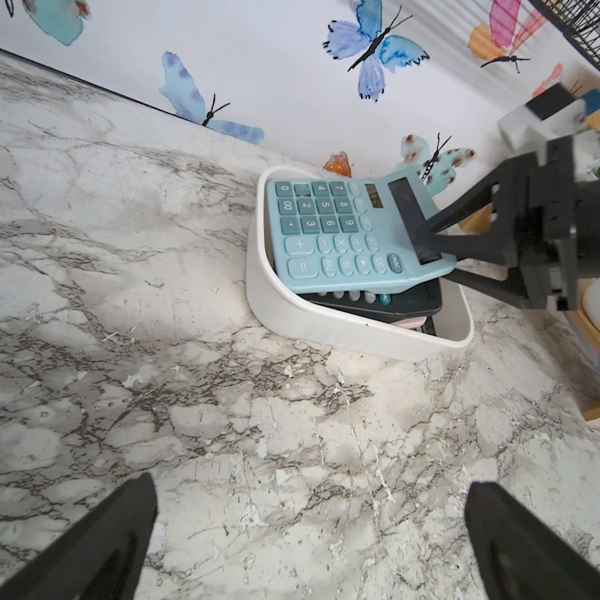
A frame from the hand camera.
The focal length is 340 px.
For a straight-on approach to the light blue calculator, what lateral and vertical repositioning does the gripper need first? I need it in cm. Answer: 2.5 cm to the right and 1.1 cm up
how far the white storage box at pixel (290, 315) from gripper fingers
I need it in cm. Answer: 18.0 cm
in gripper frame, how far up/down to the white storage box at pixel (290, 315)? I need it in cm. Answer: 4.1 cm down
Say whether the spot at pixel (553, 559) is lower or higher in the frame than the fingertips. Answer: lower
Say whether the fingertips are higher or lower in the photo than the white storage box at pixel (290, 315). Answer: lower
